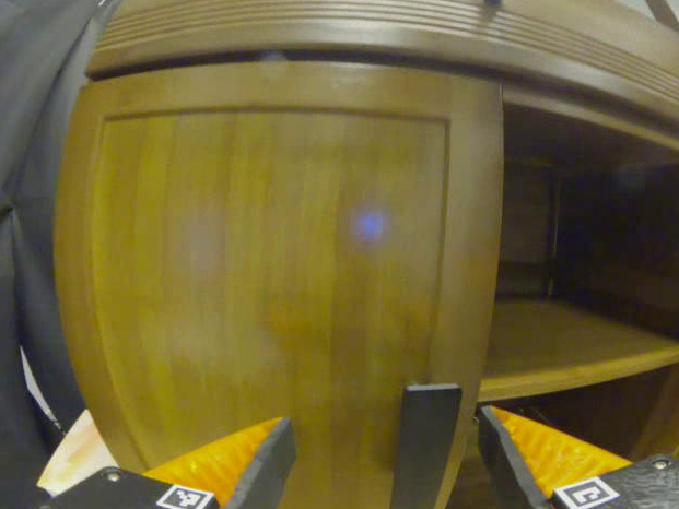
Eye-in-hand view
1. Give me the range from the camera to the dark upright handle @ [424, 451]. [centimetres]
Around 17.2 cm.
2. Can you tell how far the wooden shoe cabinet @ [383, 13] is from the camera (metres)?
It's 0.171 m away.
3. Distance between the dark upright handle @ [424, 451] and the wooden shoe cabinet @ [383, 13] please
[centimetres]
About 30.7 cm, straight-line.
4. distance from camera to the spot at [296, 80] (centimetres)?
17.0 cm or so.
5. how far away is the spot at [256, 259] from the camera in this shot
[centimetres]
Depth: 18.1 cm.
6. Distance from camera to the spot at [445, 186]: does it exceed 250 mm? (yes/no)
no
